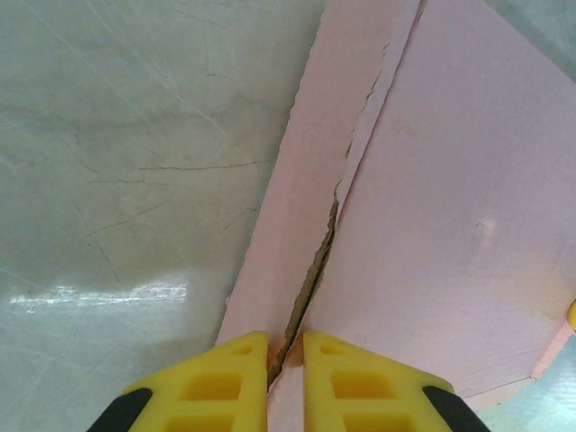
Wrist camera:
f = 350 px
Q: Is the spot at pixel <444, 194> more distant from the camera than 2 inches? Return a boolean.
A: true
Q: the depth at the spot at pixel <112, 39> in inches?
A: 2.9 inches
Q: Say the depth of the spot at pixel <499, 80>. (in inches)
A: 5.2 inches
